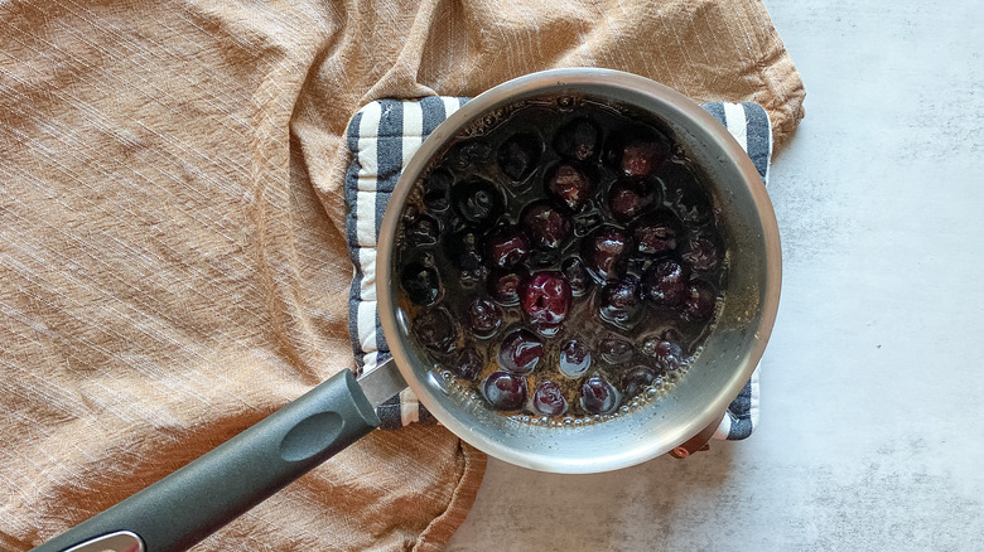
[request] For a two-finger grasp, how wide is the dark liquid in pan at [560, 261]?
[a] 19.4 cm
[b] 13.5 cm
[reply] [b]
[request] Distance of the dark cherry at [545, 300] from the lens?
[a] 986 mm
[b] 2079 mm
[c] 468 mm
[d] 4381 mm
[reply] [c]
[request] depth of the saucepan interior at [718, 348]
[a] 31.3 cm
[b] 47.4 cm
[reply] [b]
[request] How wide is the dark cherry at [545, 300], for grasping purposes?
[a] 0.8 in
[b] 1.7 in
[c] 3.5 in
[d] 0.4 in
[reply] [a]
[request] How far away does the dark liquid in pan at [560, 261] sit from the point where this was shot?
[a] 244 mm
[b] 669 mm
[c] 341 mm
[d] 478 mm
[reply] [d]
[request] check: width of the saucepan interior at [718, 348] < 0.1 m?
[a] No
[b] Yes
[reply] [a]
